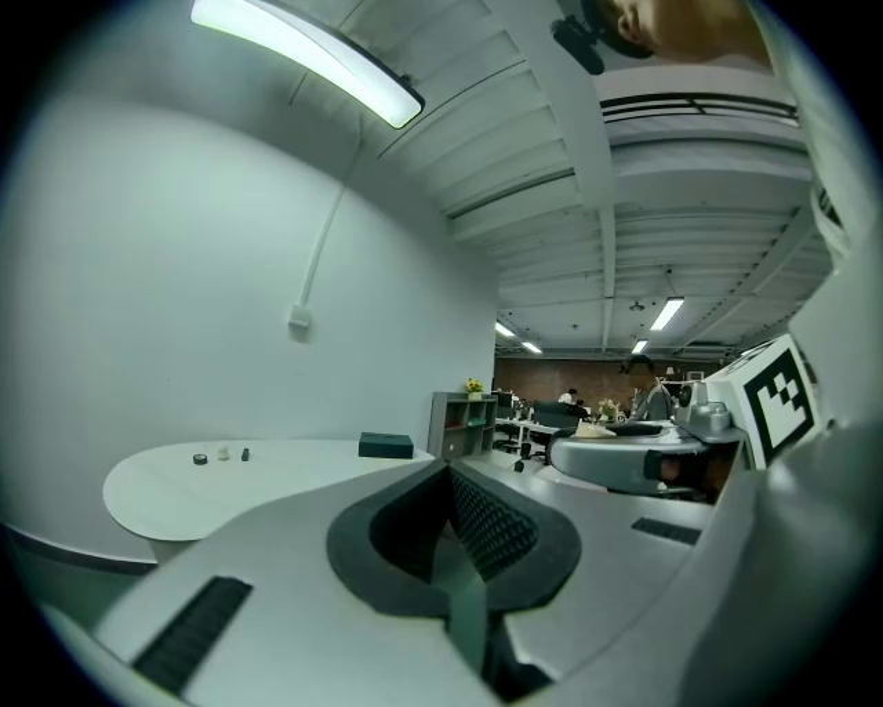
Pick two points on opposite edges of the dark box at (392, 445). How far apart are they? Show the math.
Physical size ≈ 23.6 cm
Edges: (359, 444), (413, 447)
Size in pixels = sqrt((413 - 359)^2 + (447 - 444)^2) = 54 px
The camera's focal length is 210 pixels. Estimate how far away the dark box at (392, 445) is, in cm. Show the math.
Depth = focal length * physical size / size in pixels = 210 * 23.6 / 54 = 91.8 cm
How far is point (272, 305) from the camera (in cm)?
77.5
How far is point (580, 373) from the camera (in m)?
4.633
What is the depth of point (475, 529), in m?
0.077
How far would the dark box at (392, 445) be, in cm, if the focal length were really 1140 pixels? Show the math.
Depth = focal length * physical size / size in pixels = 1140 * 23.6 / 54 = 498.2 cm
